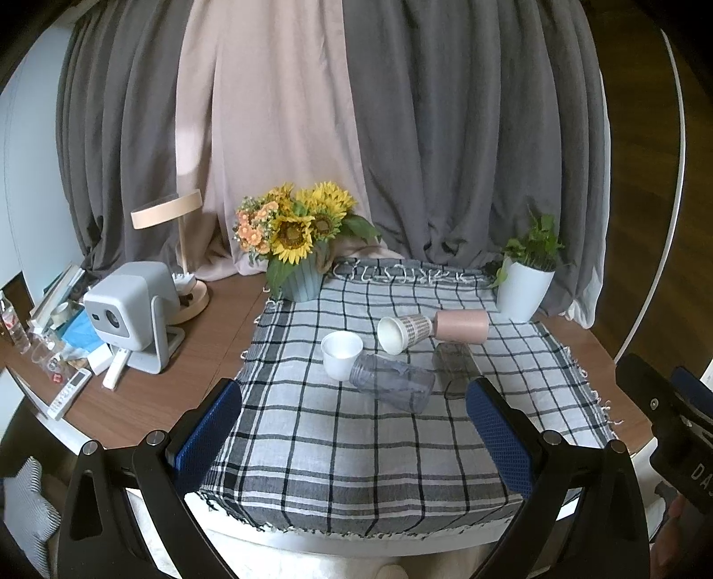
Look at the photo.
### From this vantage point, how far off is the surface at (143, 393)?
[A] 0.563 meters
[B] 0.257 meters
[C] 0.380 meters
C

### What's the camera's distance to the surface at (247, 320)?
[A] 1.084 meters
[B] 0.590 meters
B

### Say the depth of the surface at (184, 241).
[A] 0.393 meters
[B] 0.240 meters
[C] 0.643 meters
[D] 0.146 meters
C

